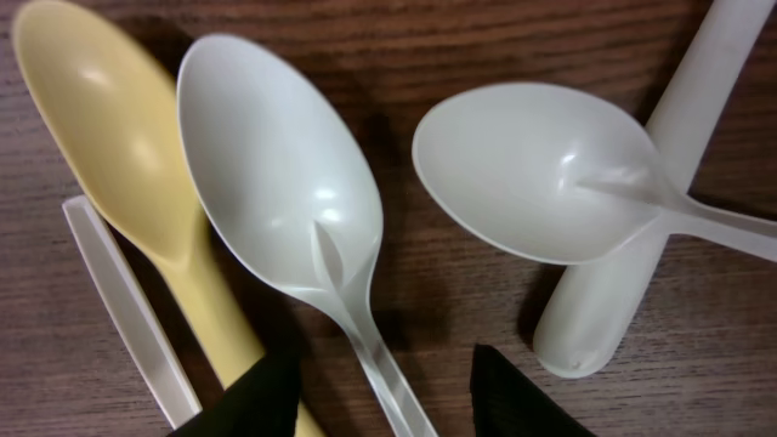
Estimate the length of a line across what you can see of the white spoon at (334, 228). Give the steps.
True size ≈ 3.3 cm
Edges: (251, 270), (380, 206)
Size in the image = √((380 − 251)² + (270 − 206)²) = 144 px
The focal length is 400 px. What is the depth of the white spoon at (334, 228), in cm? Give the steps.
Depth = focal length × true size / size in the image = 400 × 3.3 / 144 = 9.2 cm
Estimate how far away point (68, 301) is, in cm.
10.3
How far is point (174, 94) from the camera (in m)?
0.08
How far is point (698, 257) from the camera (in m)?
0.10
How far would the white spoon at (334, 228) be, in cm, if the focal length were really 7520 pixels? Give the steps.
Depth = focal length × true size / size in the image = 7520 × 3.3 / 144 = 172.3 cm
